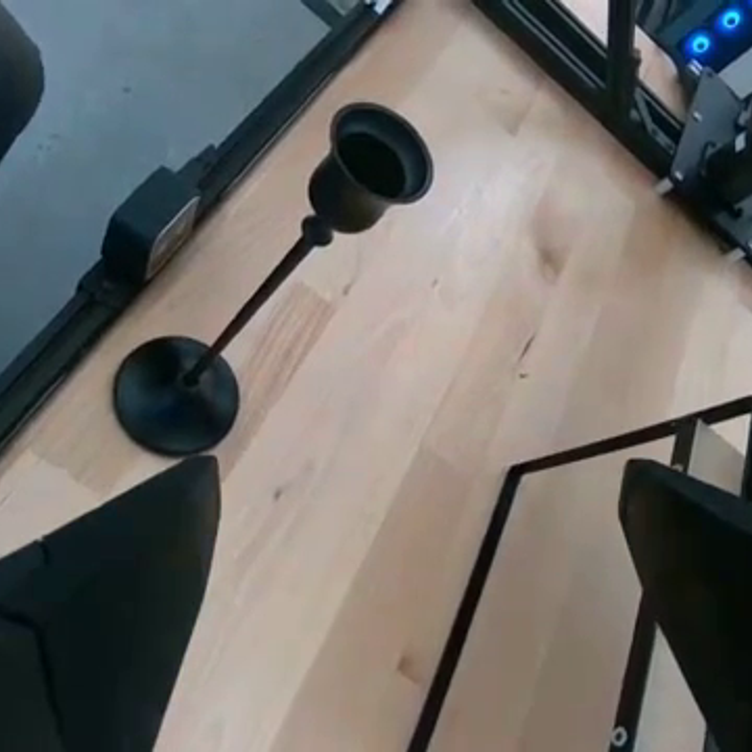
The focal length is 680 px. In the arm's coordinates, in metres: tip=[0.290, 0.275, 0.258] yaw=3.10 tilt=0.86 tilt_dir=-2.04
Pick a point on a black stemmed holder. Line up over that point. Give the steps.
Black stemmed holder: at (174, 387)
Where the gripper would land: (147, 600)
Error right in the picture ≈ -0.001 m
Error up in the picture ≈ 0.108 m
Picture right, in the arm's axes = (cos(yaw), sin(yaw)) = (cos(3.10), sin(3.10)) = (-0.999, 0.042)
Picture up, in the arm's axes = (-sin(yaw), cos(yaw)) = (-0.042, -0.999)
Move = error right × picture right + error up × picture up = -0.001 × (-0.999, 0.042) + 0.108 × (-0.042, -0.999) = (-0.004, -0.108) m
Goal = tip + move = (0.290, 0.275) + (-0.004, -0.108) = (0.286, 0.167) m
Length of the move = √((-0.004)² + (-0.108)²) = 0.108 m
Lined up already (within 0.02 m)? 0.108 ≥ 0.02, so no
